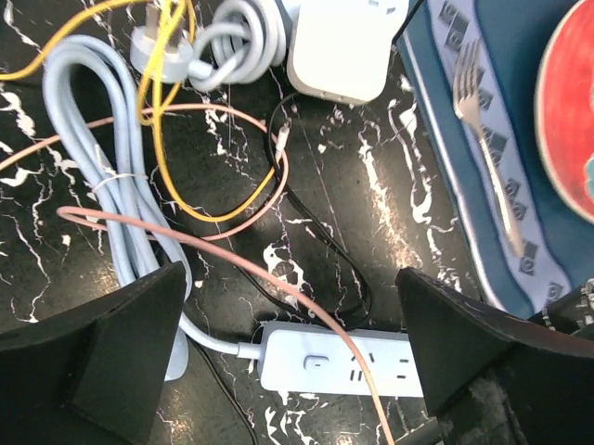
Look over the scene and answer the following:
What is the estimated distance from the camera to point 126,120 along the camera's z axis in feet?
0.746

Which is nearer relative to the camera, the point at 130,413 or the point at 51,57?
the point at 130,413

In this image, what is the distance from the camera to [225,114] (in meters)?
0.259

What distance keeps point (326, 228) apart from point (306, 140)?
0.227 feet

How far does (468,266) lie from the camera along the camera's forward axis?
32.1cm

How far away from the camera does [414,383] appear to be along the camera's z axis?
280 millimetres

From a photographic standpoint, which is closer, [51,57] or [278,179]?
[51,57]

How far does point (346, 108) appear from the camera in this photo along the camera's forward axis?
282 millimetres

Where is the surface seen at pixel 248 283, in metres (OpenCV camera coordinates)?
(-0.037, 0.043, 0.269)

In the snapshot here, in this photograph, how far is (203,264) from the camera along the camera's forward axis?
10.25 inches

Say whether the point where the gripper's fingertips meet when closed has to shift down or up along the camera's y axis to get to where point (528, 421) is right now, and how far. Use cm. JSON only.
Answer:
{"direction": "down", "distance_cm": 1.9}

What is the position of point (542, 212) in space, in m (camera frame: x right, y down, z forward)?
(0.228, -0.012, 0.335)

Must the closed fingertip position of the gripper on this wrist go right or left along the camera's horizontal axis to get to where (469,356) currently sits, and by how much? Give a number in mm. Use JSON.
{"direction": "right", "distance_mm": 46}

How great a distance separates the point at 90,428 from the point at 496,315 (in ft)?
0.332

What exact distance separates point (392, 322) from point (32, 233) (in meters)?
0.272

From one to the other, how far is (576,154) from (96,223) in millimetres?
405

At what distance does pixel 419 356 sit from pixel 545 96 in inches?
11.25

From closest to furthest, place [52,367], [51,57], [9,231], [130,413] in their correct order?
1. [52,367]
2. [130,413]
3. [51,57]
4. [9,231]

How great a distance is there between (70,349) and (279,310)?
21.3cm

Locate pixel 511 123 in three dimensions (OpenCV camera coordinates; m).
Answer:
(0.191, -0.091, 0.320)

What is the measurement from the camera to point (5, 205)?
0.741 feet

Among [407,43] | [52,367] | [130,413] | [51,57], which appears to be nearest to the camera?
[52,367]

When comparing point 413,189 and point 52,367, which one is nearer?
point 52,367

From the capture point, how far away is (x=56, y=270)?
235 millimetres

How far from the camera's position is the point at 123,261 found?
0.226 m

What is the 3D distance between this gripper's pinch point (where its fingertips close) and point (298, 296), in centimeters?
12.9

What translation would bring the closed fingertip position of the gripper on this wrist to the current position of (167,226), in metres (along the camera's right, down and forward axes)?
(-0.083, -0.019, 0.084)
